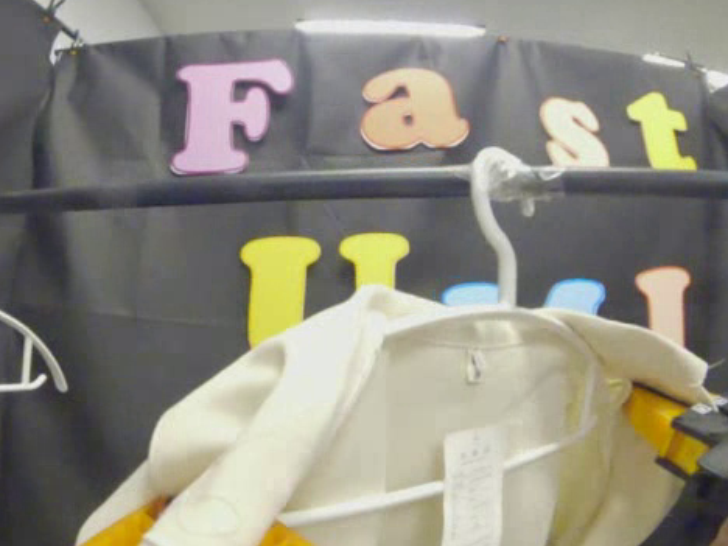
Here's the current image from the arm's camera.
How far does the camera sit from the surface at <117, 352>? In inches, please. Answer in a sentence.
The distance between the lens and the surface at <117, 352> is 32.8 inches.

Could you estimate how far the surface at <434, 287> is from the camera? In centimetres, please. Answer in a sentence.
In this image, the depth of the surface at <434, 287> is roughly 95.9 centimetres.

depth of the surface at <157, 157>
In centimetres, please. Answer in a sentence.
From where the picture was taken, the surface at <157, 157> is about 98.2 centimetres away.

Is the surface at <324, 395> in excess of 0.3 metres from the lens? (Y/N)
N

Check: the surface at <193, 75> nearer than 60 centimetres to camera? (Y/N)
N

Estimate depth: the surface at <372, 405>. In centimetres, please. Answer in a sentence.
From where the picture was taken, the surface at <372, 405> is about 18.2 centimetres away.

